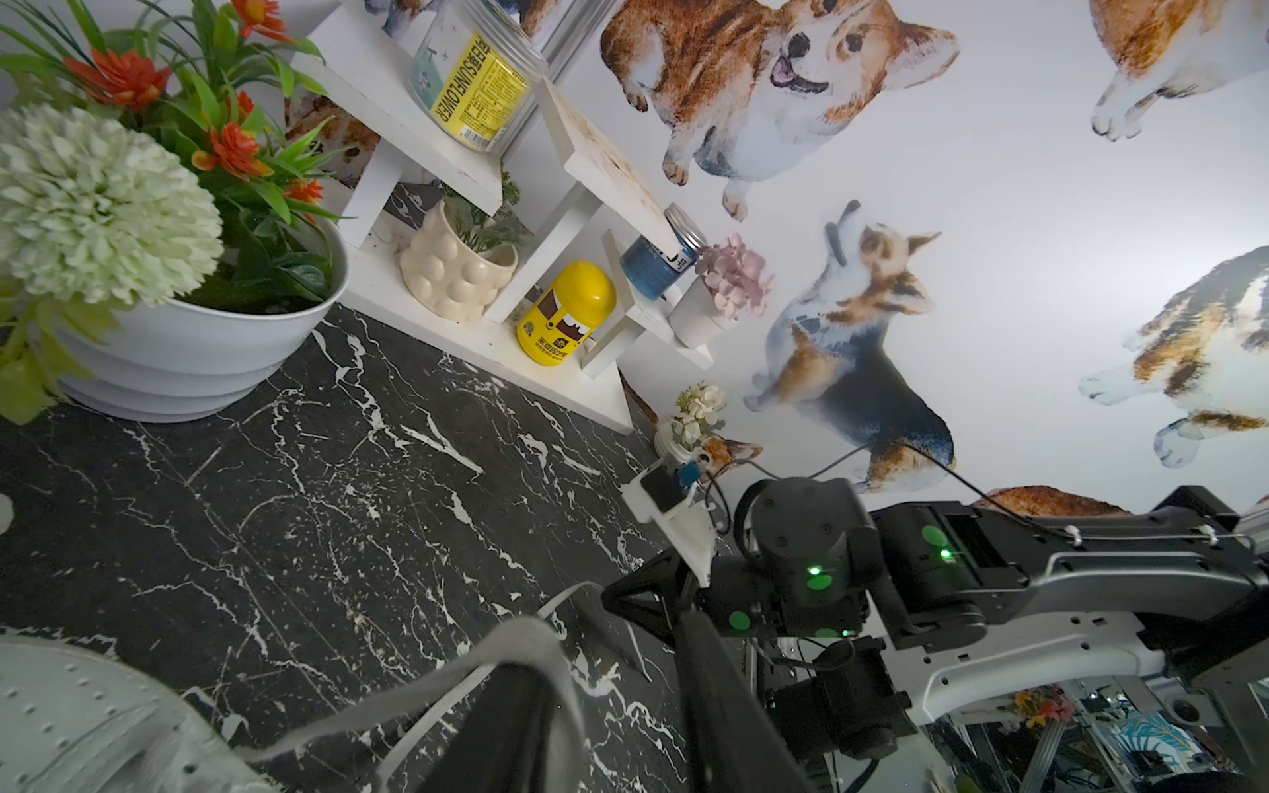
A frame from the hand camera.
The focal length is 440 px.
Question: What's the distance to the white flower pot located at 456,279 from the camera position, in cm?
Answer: About 43.6 cm.

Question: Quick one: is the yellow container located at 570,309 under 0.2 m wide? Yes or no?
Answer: yes

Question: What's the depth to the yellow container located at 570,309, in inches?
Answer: That's 19.7 in.

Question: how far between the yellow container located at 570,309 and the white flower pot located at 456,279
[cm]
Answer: Straight line: 12.5 cm.

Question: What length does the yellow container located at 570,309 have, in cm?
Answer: Around 13.0 cm long.

